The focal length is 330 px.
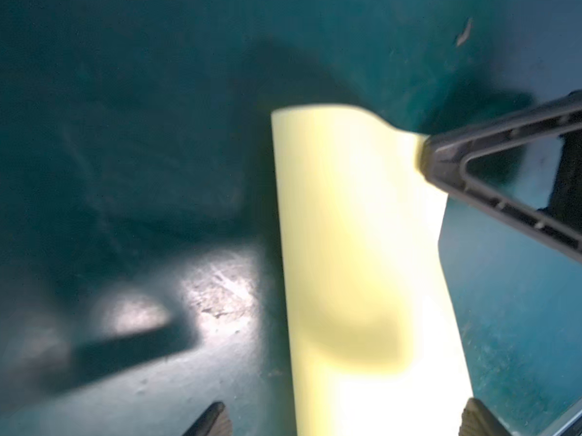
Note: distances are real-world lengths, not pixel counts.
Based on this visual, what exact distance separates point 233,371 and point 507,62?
0.173m

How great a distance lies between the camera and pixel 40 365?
0.334 feet

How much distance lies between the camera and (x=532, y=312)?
0.221 metres

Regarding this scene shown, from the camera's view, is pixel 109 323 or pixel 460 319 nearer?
pixel 109 323

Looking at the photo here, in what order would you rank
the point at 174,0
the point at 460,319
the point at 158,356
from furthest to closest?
the point at 460,319, the point at 158,356, the point at 174,0

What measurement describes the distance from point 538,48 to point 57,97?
19.3cm

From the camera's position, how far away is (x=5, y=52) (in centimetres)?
7.9

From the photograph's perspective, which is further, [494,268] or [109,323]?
[494,268]

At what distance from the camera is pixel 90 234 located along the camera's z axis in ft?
0.317

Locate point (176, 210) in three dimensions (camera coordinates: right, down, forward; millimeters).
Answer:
(-32, -2, 103)

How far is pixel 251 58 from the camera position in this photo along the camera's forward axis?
9.7 centimetres

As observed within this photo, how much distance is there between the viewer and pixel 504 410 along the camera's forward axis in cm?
24.7

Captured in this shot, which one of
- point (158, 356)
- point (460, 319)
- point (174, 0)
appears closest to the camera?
point (174, 0)

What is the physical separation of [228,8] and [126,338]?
0.094 meters

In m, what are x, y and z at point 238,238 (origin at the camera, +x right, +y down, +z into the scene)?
(-0.016, 0.006, 0.113)

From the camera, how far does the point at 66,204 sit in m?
0.092

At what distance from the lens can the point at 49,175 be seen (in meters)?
0.089

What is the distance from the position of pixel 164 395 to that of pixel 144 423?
0.010 m

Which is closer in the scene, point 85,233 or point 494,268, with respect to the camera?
point 85,233

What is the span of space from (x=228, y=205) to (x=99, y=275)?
0.039 meters

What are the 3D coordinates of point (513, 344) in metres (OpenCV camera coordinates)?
(0.169, 0.091, 0.223)

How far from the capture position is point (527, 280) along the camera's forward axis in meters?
0.205

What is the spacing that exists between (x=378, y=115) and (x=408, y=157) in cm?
2.0
